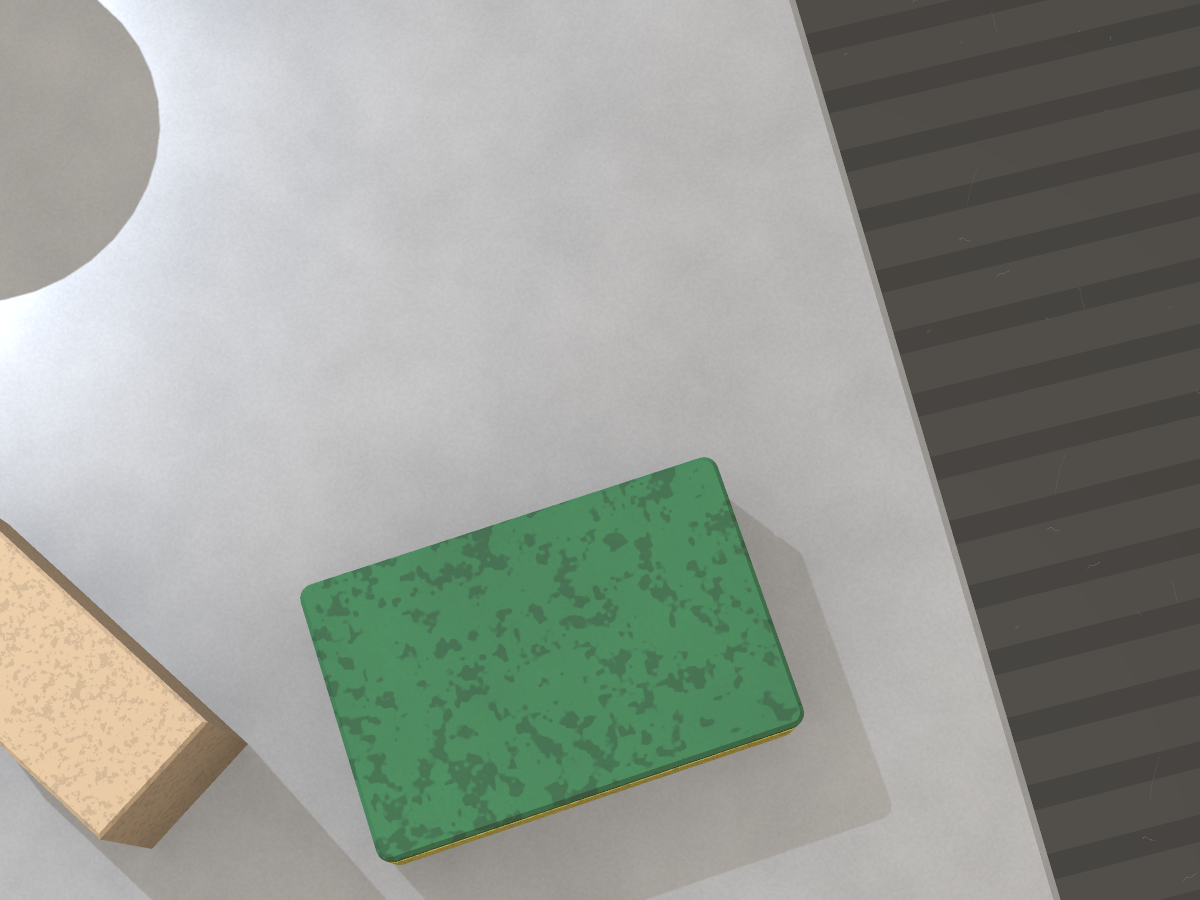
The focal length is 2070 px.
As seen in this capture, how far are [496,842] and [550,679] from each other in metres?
0.04

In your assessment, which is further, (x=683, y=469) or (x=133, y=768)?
(x=683, y=469)

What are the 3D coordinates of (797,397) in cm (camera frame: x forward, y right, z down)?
(49.2, 4.7, -1.2)

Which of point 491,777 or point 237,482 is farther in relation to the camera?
point 237,482

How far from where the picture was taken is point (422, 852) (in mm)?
446

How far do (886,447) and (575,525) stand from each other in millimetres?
81

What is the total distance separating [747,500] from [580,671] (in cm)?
6.3

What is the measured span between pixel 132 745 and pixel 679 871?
0.13 meters

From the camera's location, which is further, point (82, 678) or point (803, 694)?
point (803, 694)

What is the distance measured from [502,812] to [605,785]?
2.3 cm

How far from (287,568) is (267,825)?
59 millimetres

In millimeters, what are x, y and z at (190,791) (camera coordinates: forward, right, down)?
(457, -90, 75)

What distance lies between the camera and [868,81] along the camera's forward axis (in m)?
1.41

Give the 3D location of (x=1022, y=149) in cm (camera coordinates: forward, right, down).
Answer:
(140.1, 28.6, -20.3)

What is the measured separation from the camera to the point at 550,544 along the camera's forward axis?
459 mm

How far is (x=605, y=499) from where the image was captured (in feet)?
1.51

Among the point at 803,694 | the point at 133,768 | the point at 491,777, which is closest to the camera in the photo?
the point at 133,768

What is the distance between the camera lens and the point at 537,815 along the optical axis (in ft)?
1.49

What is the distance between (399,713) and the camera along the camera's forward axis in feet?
1.48

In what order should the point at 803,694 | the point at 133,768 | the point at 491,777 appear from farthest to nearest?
the point at 803,694, the point at 491,777, the point at 133,768

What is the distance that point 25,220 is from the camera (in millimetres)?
501

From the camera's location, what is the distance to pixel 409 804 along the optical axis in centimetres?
44.6

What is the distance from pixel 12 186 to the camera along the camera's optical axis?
0.50 metres
